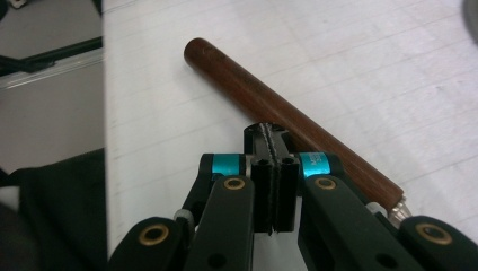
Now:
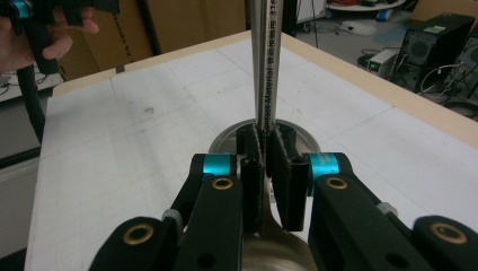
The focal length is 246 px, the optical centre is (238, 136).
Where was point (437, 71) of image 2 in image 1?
out of view
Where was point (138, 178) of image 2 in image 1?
[306, 58]
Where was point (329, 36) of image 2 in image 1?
out of view
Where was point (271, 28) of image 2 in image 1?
moved
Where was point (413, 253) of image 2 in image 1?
on the gripper
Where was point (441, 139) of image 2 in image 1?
out of view
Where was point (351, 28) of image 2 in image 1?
out of view
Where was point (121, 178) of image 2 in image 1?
[267, 55]
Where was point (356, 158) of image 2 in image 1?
out of view
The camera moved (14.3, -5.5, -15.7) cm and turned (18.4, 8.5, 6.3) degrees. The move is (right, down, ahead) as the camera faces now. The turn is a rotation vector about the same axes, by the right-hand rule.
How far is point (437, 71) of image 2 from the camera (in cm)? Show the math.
Match in image 1: out of view, so can't triangulate
Estimated depth ~ 140.4 cm
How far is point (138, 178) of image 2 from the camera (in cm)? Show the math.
Match in image 1: (306, 58)
Lens distortion: small
Corrected for the turn = (306, 58) rotated by (-18.4, -8.5, -6.3) degrees = (261, 136)
Shift in x = 261 - 138 = 123 px
Pixels from centre = 261 - 238 = 23 px
Depth = (focal length * move right - pixels from centre * move ahead) / shift = (246 * 14.3 - 23 * (-15.7)) / 123 = (3517.8 - (-361.1)) / 123 = 3878.9 / 123 = 31.5 cm
